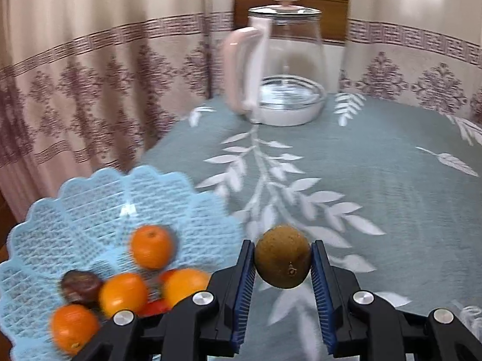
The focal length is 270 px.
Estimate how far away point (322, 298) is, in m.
0.088
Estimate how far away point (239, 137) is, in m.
0.386
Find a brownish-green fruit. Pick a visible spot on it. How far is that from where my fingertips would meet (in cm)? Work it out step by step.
Where the fingertips would meet: pixel (280, 251), depth ≈ 13.1 cm
Brownish-green fruit: pixel (282, 251), depth ≈ 10.9 cm
Ahead = object depth − fingertip depth = 10.9 − 13.1 = -2.2 cm
Right of the fingertips ≈ 0.1 cm
Down from the fingertips ≈ -0.6 cm
Total distance = √(ahead² + right² + down²) = √((-2.2)² + 0.1² + (-0.6)²) = 2.3 cm
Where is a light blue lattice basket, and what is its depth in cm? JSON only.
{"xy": [81, 230], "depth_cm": 20.3}
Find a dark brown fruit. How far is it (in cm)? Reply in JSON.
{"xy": [81, 288], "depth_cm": 14.7}
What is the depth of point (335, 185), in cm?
30.9
